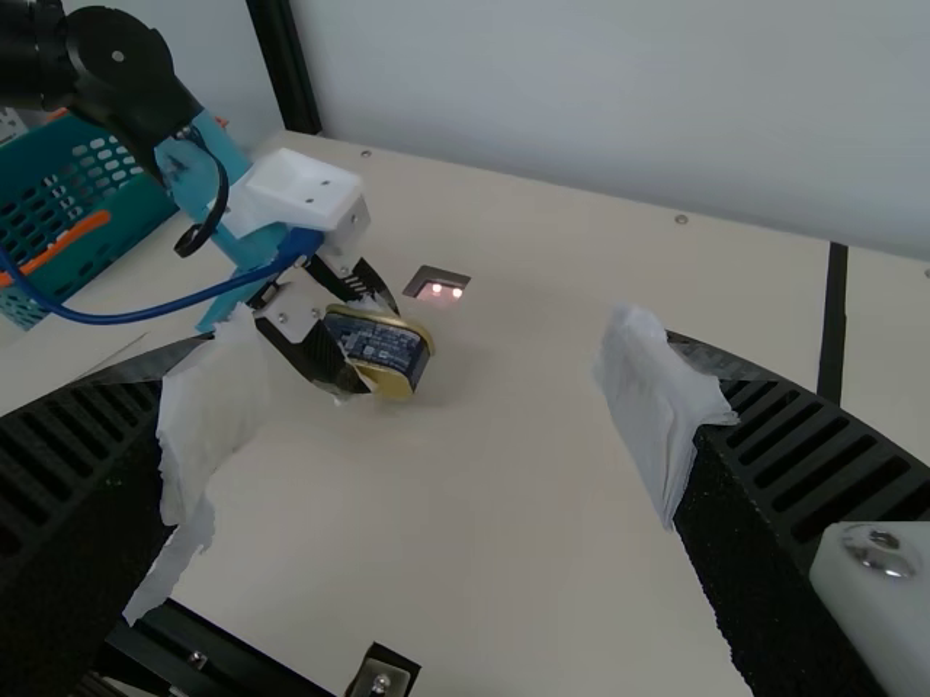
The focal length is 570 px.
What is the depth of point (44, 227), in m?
0.83
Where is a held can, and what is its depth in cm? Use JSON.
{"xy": [381, 349], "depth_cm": 44.3}
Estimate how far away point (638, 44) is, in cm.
61.9
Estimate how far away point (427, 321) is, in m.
0.60
